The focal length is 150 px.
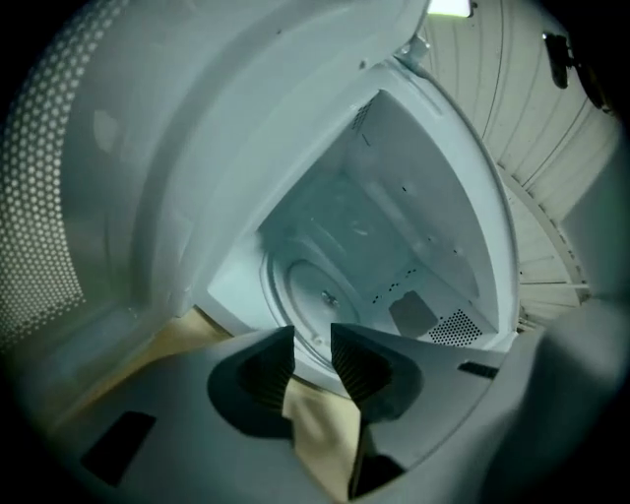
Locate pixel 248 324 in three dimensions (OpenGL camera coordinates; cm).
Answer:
(-5.7, -6.3, -11.6)

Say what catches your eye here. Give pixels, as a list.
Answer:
- glass turntable plate (318, 293)

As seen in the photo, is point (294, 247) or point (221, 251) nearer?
point (221, 251)

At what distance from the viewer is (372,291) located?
37.8 cm

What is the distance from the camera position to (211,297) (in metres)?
0.11

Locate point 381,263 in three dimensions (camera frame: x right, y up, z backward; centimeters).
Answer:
(17.0, -2.8, -35.5)

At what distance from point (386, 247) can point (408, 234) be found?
6.7 cm

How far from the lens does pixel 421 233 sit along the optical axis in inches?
9.22

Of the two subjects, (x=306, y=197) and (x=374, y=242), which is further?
(x=374, y=242)

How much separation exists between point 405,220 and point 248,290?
28.1 centimetres

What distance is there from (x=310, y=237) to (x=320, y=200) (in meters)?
0.09

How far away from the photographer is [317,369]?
0.436ft

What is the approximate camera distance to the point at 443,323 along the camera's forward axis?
0.595ft

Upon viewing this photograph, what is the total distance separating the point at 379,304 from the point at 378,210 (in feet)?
0.73

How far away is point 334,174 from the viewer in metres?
0.27

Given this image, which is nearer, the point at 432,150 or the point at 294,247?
the point at 432,150

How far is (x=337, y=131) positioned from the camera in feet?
0.22

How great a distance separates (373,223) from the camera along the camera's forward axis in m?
0.32
